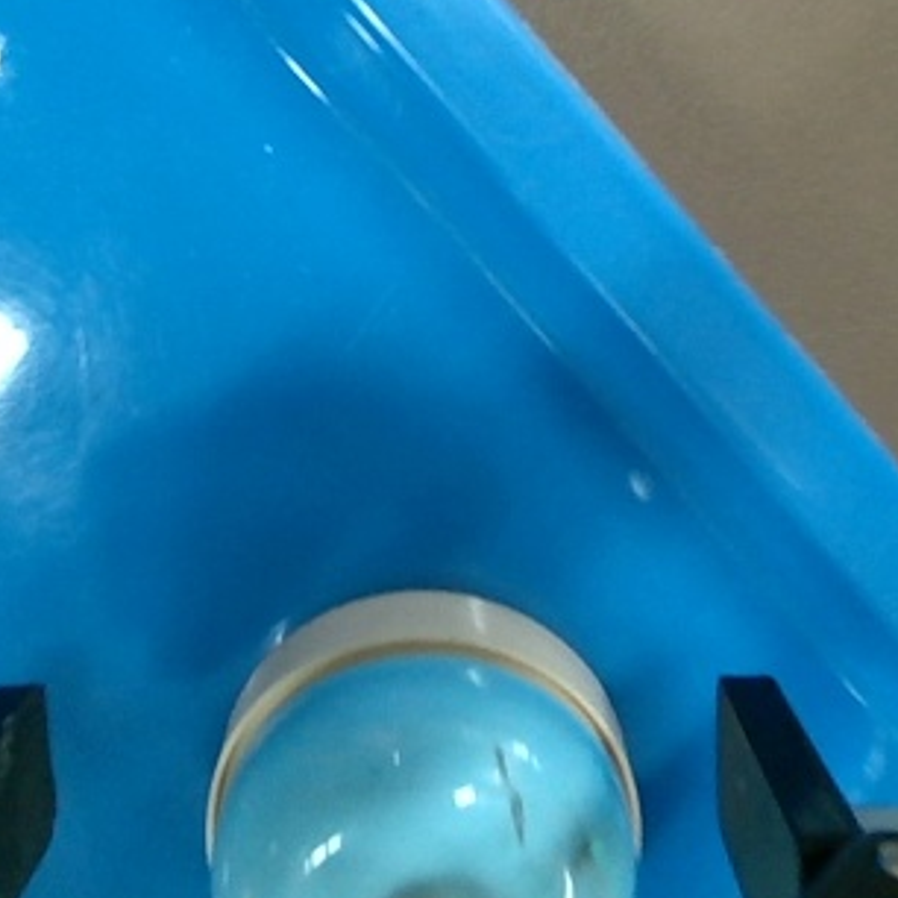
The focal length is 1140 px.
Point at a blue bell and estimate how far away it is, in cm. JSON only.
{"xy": [424, 799], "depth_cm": 14.1}
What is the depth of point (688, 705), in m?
0.18
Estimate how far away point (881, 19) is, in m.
0.17
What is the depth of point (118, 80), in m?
0.16
